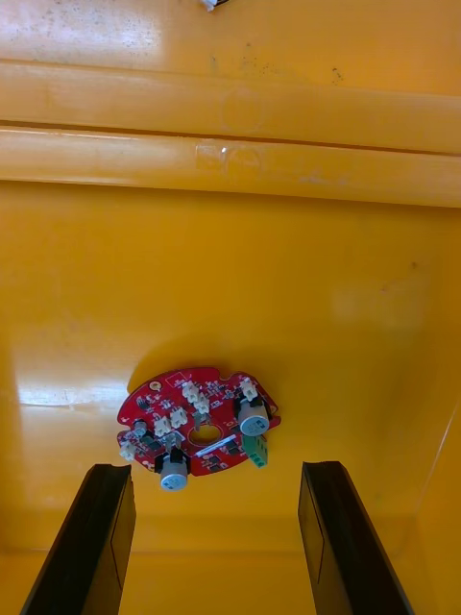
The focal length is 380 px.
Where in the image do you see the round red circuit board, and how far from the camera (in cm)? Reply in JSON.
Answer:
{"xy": [200, 423], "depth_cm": 21.6}

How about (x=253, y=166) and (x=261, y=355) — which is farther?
(x=261, y=355)

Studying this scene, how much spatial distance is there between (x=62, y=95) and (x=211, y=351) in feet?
0.468

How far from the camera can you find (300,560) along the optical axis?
282 mm

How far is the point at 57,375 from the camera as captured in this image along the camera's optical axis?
0.216 meters

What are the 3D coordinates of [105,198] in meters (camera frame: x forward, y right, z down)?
(0.177, -0.054, -0.047)

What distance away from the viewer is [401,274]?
195 mm

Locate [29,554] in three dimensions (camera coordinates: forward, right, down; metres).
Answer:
(0.274, -0.141, 0.189)

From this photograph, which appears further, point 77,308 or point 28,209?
point 77,308

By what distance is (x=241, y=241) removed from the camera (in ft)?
0.611

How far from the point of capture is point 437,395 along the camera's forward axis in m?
0.227

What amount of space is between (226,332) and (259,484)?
0.119 m

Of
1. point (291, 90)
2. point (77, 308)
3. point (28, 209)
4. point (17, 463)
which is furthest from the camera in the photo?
point (17, 463)

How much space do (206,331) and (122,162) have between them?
0.370 ft

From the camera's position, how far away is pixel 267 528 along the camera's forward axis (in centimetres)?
27.2

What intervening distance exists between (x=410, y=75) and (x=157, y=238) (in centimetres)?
13.3

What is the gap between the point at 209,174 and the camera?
0.368 feet

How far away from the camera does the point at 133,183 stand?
4.46 inches
